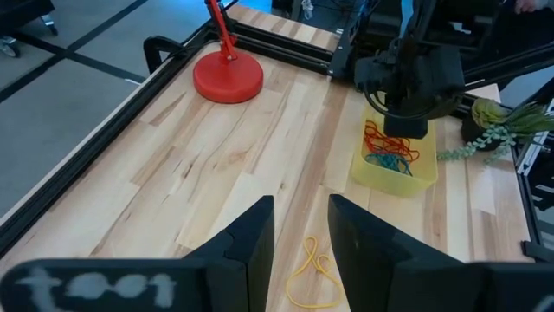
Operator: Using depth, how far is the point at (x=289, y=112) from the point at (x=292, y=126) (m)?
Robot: 0.039 m
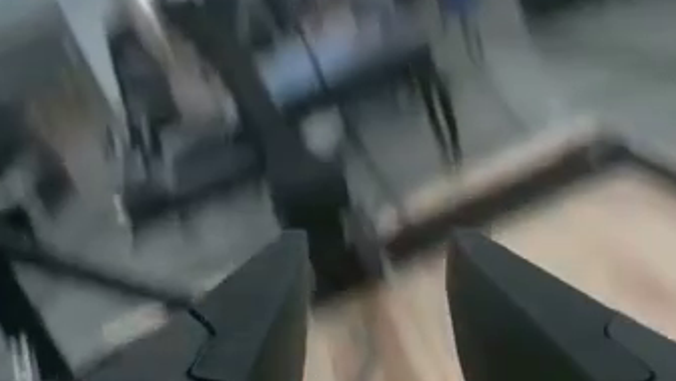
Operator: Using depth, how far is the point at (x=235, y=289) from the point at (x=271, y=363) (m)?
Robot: 0.013 m
